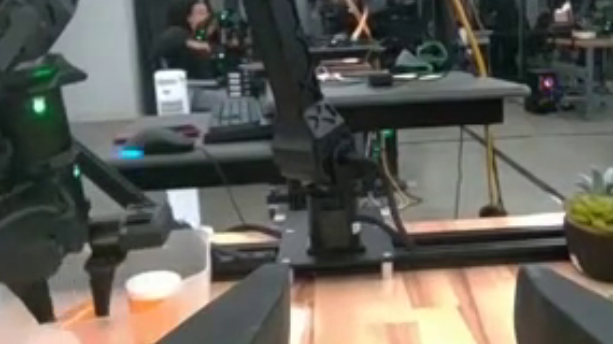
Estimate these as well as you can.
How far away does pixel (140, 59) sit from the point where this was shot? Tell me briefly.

The camera is separated from pixel (140, 59) by 4.678 meters.

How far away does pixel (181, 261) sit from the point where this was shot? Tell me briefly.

The camera is separated from pixel (181, 261) by 0.663 meters.

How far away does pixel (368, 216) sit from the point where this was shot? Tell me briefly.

The camera is separated from pixel (368, 216) by 0.793 meters.

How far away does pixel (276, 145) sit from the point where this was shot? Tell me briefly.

The camera is separated from pixel (276, 145) by 0.749 meters.

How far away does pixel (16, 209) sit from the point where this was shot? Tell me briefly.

The camera is separated from pixel (16, 209) by 0.501 meters.

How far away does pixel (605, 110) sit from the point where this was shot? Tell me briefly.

The camera is separated from pixel (605, 110) by 5.369 meters.

